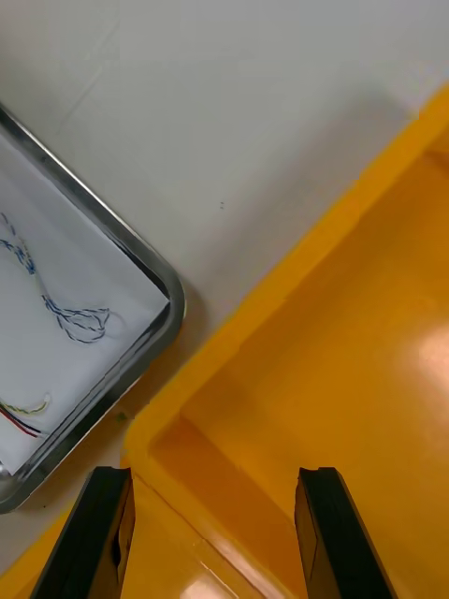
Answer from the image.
what's the real distance point column 311, row 105 to point column 224, row 182
A. 177mm
B. 83mm

B

Distance of point column 34, row 130 from camera < 200mm?
A. Yes
B. No

B

Estimate the camera's range to point column 338, row 442.
A. 278mm
B. 83mm
C. 152mm
D. 45mm

A

is point column 65, row 115 closer than 100mm to the camera
A. Yes
B. No

B

